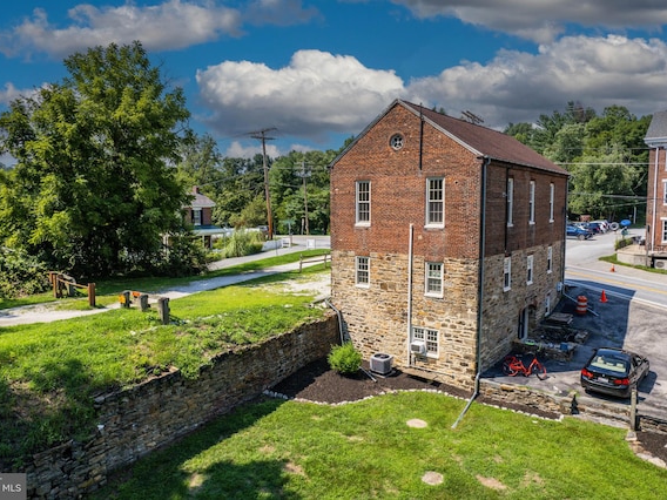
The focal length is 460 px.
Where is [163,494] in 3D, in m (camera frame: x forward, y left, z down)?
(11.18, 4.18, 6.03)

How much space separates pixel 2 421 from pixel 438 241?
1519 cm

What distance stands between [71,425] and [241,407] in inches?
232

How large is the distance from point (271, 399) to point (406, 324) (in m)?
6.60

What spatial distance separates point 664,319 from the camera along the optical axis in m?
24.9

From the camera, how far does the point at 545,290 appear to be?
25.7 m

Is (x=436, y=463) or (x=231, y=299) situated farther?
(x=231, y=299)

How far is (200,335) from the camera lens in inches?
628

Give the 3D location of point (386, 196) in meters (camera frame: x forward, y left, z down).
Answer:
(19.90, -2.30, -2.31)

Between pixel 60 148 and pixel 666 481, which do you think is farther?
pixel 60 148

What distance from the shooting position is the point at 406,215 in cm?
1942

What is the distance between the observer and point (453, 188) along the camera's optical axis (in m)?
18.2

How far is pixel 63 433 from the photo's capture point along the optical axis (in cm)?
1106

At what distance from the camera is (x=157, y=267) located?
101 feet

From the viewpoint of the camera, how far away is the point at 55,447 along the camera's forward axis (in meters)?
10.8

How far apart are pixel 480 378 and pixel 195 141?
2531cm

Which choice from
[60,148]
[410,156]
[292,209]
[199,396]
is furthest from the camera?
[292,209]

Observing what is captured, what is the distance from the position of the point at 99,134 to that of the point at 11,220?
275 inches

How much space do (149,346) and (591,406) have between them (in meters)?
14.9

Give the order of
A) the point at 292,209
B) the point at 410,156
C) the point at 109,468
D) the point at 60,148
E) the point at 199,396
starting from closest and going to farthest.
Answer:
1. the point at 109,468
2. the point at 199,396
3. the point at 410,156
4. the point at 60,148
5. the point at 292,209

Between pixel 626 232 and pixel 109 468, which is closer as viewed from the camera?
pixel 109 468

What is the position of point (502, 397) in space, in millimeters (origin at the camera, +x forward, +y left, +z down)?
(17422, -6319, 5536)

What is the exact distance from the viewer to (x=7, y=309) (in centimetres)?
1998
